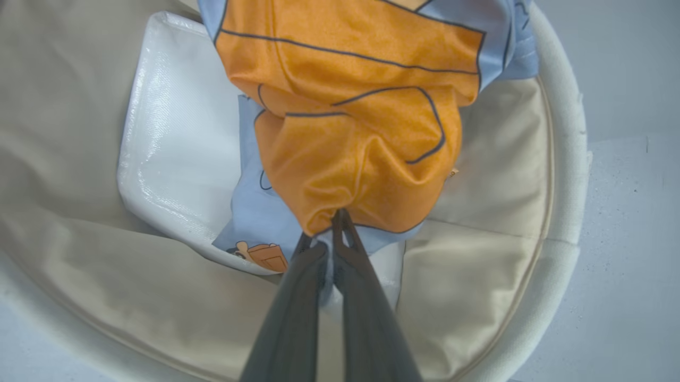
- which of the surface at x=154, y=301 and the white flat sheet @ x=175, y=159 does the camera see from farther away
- The white flat sheet @ x=175, y=159.
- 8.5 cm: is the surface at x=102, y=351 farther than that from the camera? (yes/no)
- Yes.
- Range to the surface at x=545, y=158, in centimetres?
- 13.3 cm.
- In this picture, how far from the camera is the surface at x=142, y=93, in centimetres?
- 20.2 cm.
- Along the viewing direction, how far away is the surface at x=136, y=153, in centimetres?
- 20.5 cm.
